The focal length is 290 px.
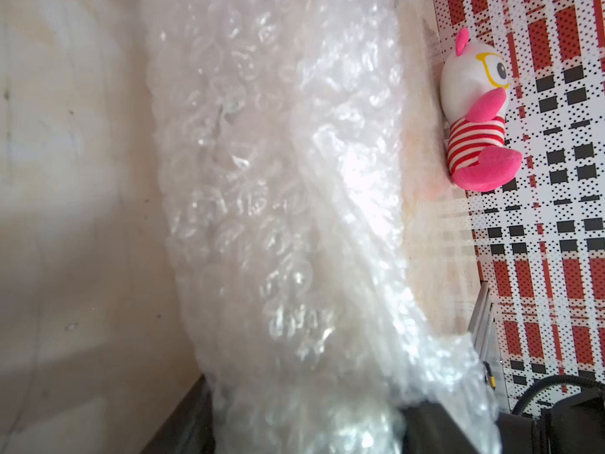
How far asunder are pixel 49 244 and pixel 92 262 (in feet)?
0.034

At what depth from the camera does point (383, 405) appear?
0.227 ft

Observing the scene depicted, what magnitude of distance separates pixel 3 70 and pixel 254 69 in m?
0.060

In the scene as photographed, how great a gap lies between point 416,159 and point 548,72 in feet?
1.038

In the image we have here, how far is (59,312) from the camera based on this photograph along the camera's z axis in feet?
0.246

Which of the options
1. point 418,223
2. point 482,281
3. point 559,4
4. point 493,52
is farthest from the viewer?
point 482,281

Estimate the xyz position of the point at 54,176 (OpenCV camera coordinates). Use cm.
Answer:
(-6.3, -1.2, 7.5)

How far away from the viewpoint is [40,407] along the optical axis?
7.1 cm

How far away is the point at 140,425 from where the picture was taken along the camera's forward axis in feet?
0.289

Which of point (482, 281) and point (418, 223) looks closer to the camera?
point (418, 223)

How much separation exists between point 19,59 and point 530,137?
602 mm

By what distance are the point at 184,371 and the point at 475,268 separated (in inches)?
22.36

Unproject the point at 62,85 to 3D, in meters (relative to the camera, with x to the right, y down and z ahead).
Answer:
(-0.064, -0.035, 0.077)

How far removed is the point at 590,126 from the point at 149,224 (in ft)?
1.952

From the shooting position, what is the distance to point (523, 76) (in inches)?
17.94

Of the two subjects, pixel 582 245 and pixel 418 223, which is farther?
pixel 582 245

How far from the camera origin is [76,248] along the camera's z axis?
7.8 cm

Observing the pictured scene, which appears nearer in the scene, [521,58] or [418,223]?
[418,223]

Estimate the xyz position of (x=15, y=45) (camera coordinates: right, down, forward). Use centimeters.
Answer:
(-7.0, -4.2, 7.1)

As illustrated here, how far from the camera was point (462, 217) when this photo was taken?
491mm

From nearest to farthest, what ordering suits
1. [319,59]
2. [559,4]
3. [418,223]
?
[319,59] → [418,223] → [559,4]

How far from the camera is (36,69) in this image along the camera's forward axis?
0.242ft

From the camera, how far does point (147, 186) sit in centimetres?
9.1
